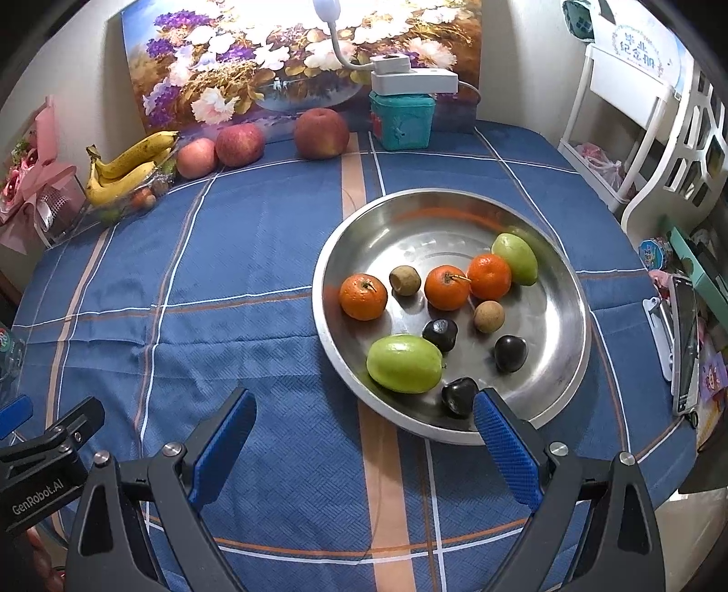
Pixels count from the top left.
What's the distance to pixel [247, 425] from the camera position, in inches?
3.9 in from the camera.
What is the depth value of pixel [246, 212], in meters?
Approximately 0.291 m.
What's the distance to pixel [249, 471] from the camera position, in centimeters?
The camera is 16.4 cm from pixel [249, 471].
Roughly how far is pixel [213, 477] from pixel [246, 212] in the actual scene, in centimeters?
Approximately 29.4 cm.
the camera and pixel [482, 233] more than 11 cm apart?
Yes
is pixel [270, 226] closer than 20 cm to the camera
No
